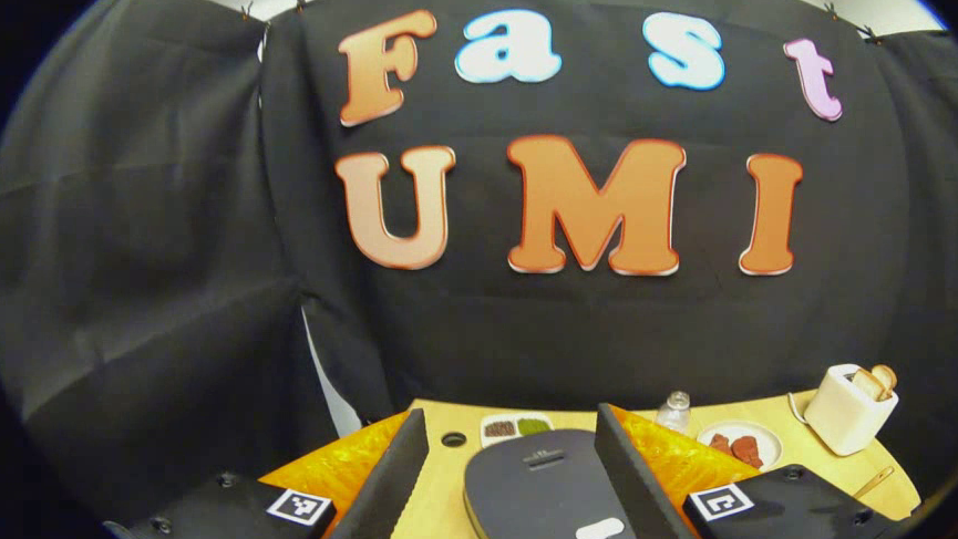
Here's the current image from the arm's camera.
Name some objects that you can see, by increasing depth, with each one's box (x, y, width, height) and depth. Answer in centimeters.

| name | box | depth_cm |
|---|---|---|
| white plate | [697, 421, 86, 50] | 49.8 |
| glass shaker | [655, 391, 35, 44] | 50.7 |
| blue letter | [642, 12, 82, 78] | 56.9 |
| orange letter | [739, 154, 63, 122] | 59.7 |
| blue letter | [455, 10, 107, 73] | 63.6 |
| orange letter | [507, 136, 179, 140] | 66.7 |
| orange letter | [338, 10, 98, 117] | 68.7 |
| orange letter | [336, 146, 119, 123] | 78.5 |

